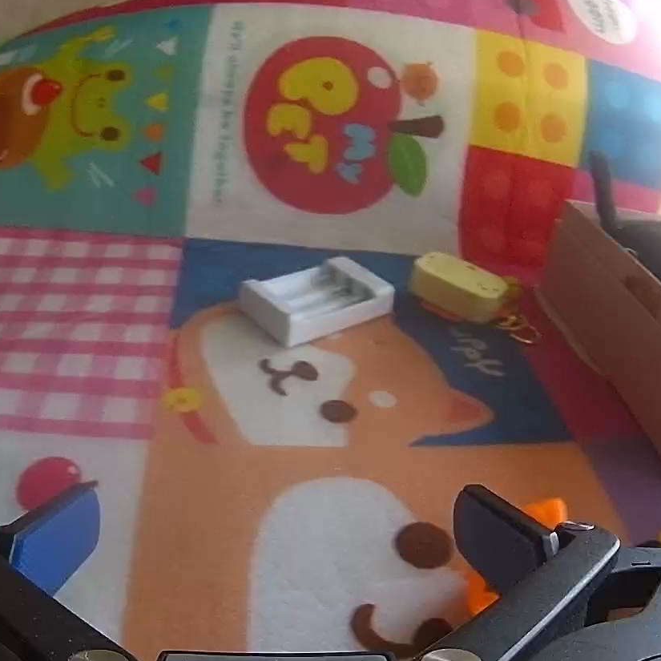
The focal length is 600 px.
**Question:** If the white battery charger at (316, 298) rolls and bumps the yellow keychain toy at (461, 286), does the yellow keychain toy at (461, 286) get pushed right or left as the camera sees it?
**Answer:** right

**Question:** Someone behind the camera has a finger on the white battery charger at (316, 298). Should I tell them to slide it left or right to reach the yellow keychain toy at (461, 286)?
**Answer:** right

